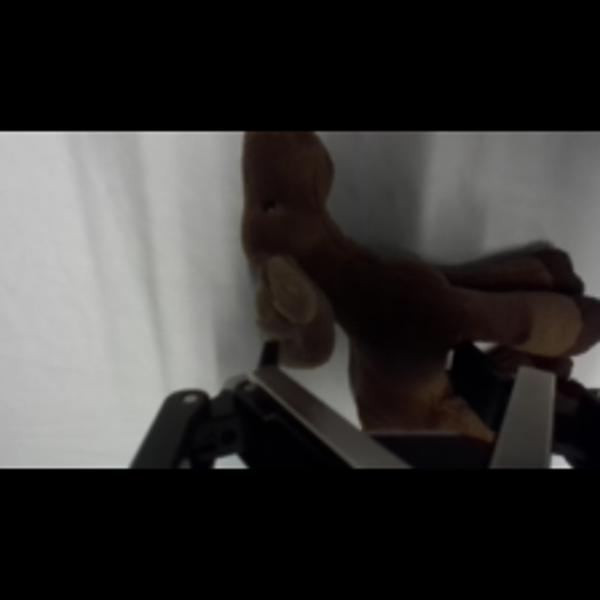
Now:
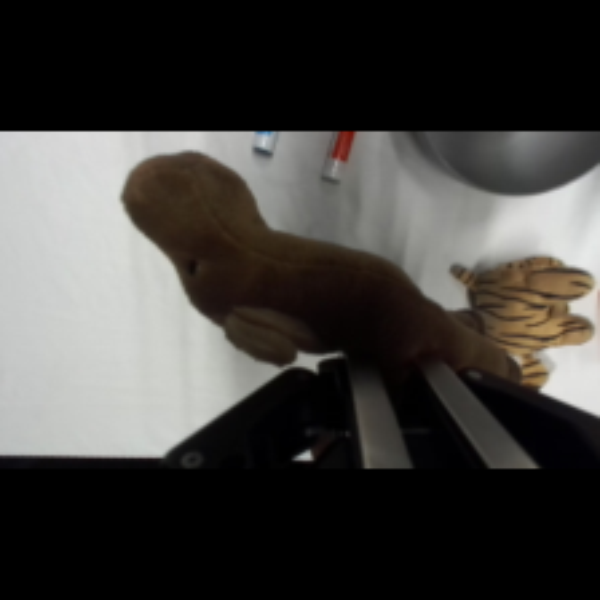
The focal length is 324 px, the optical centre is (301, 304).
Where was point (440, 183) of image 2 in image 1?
out of view
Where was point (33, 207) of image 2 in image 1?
out of view
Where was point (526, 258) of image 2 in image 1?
out of view
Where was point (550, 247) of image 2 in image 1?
out of view
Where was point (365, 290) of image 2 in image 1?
moved
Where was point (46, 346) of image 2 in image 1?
out of view
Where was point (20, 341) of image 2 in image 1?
out of view
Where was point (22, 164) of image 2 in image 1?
out of view
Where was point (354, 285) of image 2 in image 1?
moved
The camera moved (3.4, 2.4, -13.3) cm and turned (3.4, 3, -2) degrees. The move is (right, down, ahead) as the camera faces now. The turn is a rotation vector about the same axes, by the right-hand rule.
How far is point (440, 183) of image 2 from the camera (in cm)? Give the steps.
Match in image 1: out of view, so can't triangulate
Depth by eye ≈ 30.5 cm
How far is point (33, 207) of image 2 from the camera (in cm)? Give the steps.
Match in image 1: out of view, so can't triangulate
Depth by eye ≈ 30.6 cm
